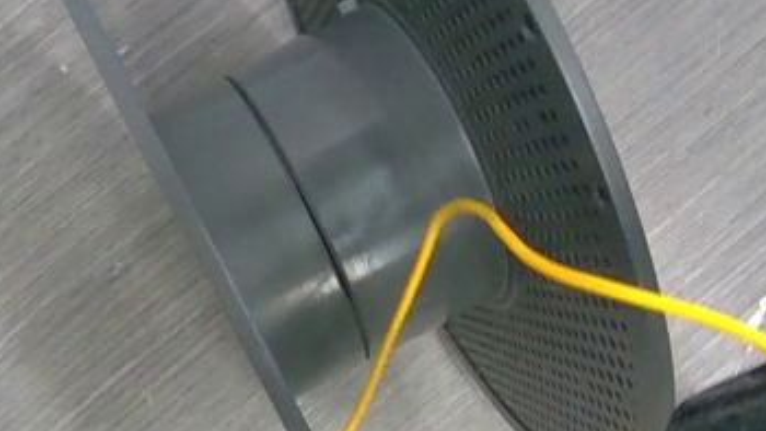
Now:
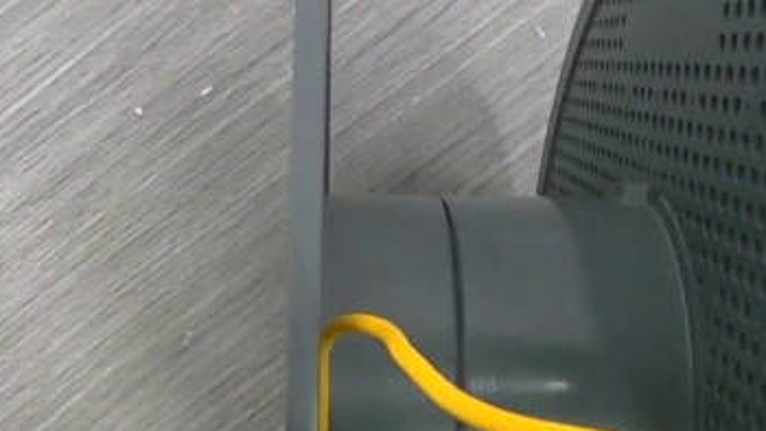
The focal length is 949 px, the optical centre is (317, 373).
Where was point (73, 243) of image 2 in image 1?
[10, 188]
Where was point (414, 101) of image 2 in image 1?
hidden
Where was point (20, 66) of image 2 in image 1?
out of view
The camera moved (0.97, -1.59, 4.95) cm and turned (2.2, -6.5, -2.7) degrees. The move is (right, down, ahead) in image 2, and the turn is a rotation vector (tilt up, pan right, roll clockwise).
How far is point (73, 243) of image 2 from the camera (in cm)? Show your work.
Match in image 1: (10, 188)
Lens distortion: small
Corrected for the turn = (10, 188) rotated by (-2.2, 6.5, 2.7) degrees = (135, 219)
Parallax in x = 135 - 73 = 62 px
Pixels from centre = 135 - 317 = -182 px
Depth = (focal length · move right - pixels from centre · move ahead) / parallax = (949 · 0.97 - (-182) · 4.95) / 62 = (920.53 - (-900.9)) / 62 = 1821.43 / 62 = 29.4 cm
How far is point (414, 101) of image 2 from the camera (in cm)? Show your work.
Match in image 1: hidden, so can't triangulate
Depth by eye ≈ 29.1 cm
